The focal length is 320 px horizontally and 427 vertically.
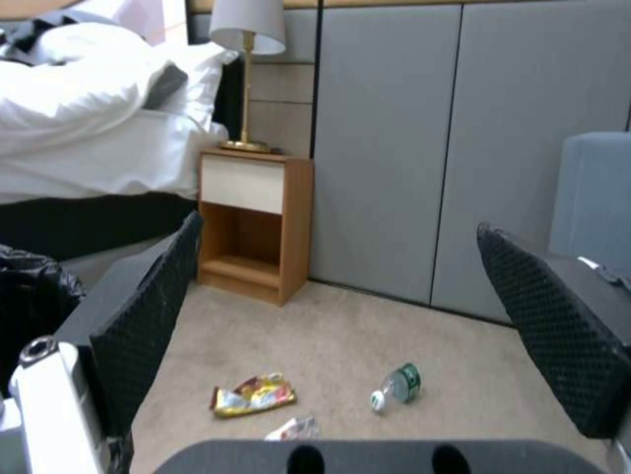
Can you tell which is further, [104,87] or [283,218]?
[283,218]

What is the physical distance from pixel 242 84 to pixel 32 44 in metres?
0.73

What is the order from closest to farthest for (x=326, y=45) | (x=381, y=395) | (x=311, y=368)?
(x=381, y=395), (x=311, y=368), (x=326, y=45)

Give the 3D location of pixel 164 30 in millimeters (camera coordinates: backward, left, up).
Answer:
(-1509, 714, 732)

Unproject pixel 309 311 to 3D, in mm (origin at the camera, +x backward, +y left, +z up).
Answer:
(-1231, 22, -218)

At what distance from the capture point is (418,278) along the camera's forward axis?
1.36 m

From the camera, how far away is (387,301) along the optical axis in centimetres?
138.9

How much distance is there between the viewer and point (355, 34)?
4.284 ft

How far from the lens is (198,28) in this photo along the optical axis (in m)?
1.50

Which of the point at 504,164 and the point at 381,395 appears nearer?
the point at 381,395

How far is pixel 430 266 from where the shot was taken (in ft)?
4.37

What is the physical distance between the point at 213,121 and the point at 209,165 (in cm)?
30.8

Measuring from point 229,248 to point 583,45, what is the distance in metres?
1.49

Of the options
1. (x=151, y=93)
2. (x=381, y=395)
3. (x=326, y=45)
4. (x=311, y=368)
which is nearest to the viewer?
(x=381, y=395)

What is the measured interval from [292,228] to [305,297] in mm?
237

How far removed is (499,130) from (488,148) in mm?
61

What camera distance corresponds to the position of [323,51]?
4.442 feet

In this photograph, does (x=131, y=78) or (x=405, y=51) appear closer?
(x=131, y=78)

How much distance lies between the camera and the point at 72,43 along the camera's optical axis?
96.9cm

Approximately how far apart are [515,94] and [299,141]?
0.86 m

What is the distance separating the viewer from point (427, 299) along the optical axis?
53.36 inches

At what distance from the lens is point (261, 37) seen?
133.1 centimetres

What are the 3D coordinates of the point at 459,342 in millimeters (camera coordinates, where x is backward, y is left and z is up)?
(-1109, -504, -278)
